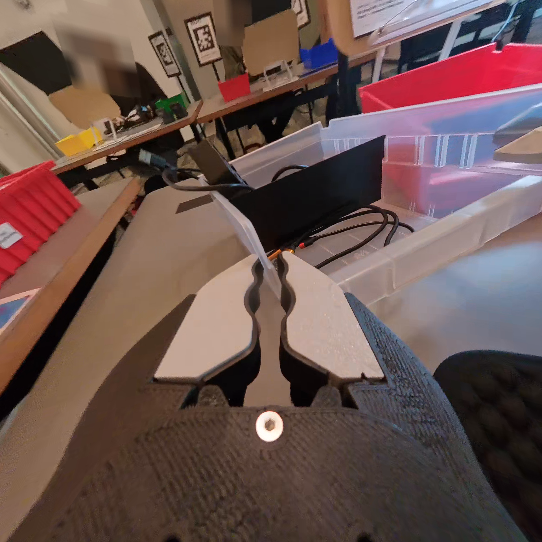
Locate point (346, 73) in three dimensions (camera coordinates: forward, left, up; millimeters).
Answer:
(962, -318, 834)

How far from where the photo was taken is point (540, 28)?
3089 mm

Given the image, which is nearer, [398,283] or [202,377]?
[202,377]

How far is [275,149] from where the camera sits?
33.4cm

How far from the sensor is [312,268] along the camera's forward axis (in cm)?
11.1

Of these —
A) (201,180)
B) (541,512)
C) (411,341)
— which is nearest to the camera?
(541,512)

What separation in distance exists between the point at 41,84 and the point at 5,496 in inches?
80.86

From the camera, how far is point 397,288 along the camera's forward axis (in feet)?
0.487

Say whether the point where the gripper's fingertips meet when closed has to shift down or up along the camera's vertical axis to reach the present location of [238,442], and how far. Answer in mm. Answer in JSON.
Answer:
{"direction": "down", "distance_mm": 45}

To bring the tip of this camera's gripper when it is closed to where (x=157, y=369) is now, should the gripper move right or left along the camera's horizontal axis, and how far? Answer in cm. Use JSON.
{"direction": "left", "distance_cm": 3.2}

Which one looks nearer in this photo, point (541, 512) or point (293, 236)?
point (541, 512)

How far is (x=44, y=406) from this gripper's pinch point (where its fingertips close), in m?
0.314

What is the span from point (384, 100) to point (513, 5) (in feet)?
6.298

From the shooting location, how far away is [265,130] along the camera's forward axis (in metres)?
2.017

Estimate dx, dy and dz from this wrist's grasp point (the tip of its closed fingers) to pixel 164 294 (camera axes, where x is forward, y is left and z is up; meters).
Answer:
(0.185, 0.154, -0.042)

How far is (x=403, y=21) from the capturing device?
39.8 centimetres

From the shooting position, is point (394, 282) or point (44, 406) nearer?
point (394, 282)

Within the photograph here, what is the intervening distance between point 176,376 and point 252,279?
51mm

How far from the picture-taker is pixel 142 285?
0.356 m

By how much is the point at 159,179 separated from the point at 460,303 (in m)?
2.247

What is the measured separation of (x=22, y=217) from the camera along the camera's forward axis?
16.53 inches

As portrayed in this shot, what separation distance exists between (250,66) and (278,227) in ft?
5.620

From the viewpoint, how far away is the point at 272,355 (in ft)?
0.725

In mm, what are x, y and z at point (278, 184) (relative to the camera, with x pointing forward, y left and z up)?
(223, -7, 84)

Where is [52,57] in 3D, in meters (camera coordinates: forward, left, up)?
(1.233, 1.184, 1.158)

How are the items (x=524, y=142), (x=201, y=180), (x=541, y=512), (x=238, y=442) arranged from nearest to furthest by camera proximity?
(x=238, y=442) → (x=541, y=512) → (x=524, y=142) → (x=201, y=180)

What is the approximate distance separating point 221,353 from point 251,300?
0.109 feet
